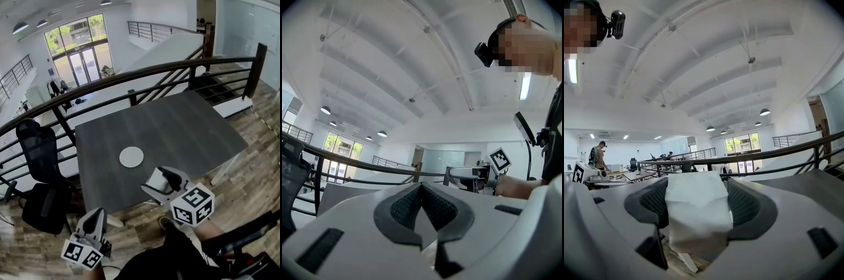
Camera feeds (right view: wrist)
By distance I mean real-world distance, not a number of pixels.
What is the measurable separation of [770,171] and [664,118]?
4620 mm

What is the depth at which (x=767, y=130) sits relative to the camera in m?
5.980

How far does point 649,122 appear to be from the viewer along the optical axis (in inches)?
131.76

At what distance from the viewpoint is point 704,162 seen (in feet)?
3.747

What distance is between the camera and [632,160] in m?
4.335

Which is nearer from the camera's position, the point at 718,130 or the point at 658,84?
the point at 658,84

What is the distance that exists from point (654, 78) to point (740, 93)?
13.816ft

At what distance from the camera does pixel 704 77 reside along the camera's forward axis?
112.04 inches

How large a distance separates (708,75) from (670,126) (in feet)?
10.225

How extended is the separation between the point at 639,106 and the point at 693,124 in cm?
375.7

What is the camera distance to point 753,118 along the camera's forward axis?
21.226ft

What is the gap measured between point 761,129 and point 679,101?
21.697 ft

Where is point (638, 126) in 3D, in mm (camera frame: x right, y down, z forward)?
(-2756, -590, 2875)

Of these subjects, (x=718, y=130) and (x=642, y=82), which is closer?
(x=642, y=82)

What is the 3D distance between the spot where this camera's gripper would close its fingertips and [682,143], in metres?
6.177

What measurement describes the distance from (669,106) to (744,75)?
3.996m

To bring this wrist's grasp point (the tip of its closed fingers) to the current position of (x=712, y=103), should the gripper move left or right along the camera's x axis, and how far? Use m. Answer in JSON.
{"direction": "right", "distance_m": 0.552}

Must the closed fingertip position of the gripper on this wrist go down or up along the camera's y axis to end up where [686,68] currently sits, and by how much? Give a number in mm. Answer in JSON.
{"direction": "up", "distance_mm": 2314}

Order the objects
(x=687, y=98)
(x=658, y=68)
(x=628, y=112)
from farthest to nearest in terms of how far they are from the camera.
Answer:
(x=687, y=98), (x=628, y=112), (x=658, y=68)

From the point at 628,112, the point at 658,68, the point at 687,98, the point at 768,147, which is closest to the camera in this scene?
the point at 658,68

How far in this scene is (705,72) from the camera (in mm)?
2569

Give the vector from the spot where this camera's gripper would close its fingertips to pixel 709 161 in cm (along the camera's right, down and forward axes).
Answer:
(9.1, 23.5, 100.5)

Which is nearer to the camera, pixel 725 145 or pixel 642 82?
pixel 642 82

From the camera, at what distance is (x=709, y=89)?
3.361 meters

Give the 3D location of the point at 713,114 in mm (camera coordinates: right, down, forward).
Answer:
(732, -1967, 6101)

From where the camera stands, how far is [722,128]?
294.91 inches

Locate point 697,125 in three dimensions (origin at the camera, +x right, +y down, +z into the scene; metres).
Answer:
(-0.525, -1.123, 6.318)
